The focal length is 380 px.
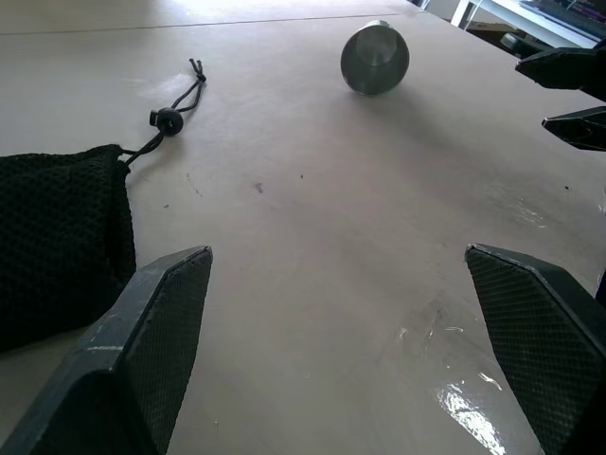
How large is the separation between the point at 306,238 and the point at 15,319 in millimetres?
114

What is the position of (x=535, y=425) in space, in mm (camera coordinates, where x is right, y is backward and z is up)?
(45, -73, -38)

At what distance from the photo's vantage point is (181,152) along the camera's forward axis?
19.8 centimetres

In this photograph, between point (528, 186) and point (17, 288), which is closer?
point (17, 288)

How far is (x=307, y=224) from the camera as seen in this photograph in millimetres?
188

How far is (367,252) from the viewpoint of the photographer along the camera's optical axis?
18.5 cm

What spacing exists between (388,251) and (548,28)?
1.15 meters

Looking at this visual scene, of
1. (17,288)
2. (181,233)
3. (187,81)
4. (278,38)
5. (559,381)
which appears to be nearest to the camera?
(559,381)

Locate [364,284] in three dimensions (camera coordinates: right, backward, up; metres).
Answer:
(0.027, -0.171, -0.024)

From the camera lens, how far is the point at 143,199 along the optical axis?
0.17 meters

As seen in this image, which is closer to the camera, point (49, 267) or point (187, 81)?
point (49, 267)

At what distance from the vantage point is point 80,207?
0.437 feet

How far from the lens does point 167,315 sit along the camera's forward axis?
0.229ft

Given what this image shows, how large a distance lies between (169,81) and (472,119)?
25.2cm

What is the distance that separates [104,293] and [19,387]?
0.111 feet

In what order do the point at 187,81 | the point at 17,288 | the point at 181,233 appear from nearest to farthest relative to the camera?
1. the point at 17,288
2. the point at 181,233
3. the point at 187,81

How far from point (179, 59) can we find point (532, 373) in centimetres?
27.7

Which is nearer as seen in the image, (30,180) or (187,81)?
(30,180)

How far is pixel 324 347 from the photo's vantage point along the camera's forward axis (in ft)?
0.47

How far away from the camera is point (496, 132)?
1.072 ft

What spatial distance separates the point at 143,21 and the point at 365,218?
0.24 m

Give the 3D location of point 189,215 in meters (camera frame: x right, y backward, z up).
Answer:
(-0.051, -0.170, 0.007)

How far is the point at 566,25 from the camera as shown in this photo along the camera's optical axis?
102.3 cm
